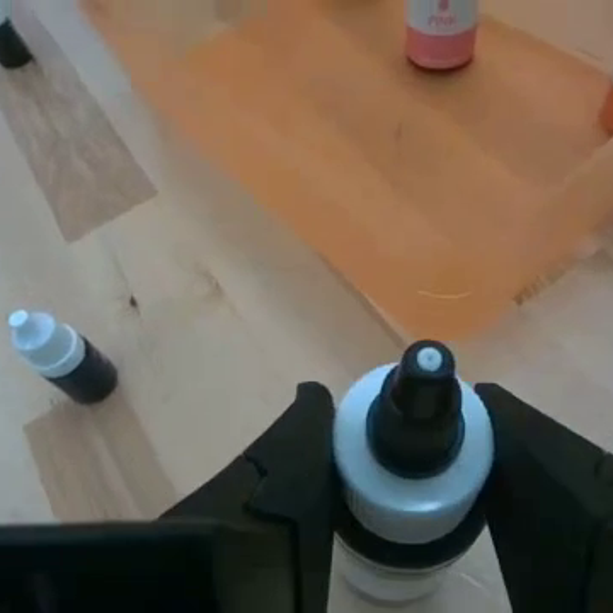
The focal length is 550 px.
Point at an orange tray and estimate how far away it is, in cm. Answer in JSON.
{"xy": [441, 177], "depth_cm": 24.4}
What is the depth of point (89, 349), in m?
0.195
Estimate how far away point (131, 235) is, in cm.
24.8
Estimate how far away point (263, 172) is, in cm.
25.8
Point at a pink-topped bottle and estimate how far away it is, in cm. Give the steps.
Pixel: (445, 24)
Endpoints: (407, 34), (475, 34)
Size in pixels = 475 - 407 = 68 px
Physical size ≈ 3.2 cm
Distance = focal length × physical size / size in pixels = 550 × 3.2 / 68 = 25.9 cm
